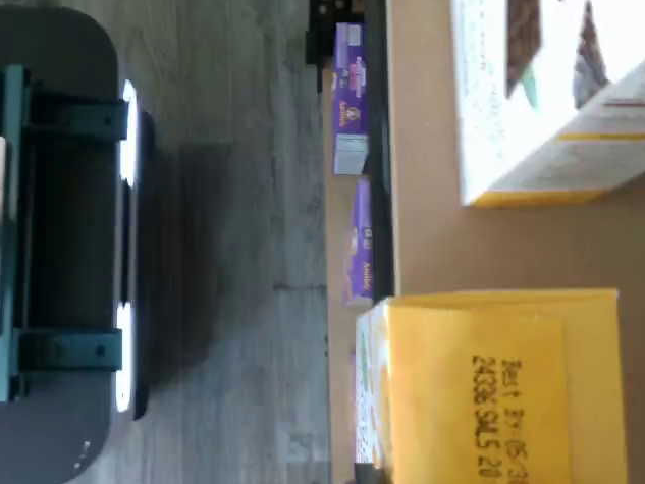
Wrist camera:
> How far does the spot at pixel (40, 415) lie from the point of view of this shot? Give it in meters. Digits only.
0.620
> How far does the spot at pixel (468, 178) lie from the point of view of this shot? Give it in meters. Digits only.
0.253
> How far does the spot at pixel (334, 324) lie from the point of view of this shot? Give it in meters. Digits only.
0.906
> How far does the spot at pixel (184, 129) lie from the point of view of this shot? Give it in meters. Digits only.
1.013
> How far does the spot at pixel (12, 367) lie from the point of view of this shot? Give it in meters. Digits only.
0.569
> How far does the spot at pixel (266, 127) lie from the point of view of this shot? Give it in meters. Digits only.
1.020
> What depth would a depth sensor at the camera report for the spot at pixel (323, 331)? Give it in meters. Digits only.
0.969
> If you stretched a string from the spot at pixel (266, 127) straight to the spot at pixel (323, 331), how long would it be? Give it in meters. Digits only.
0.347
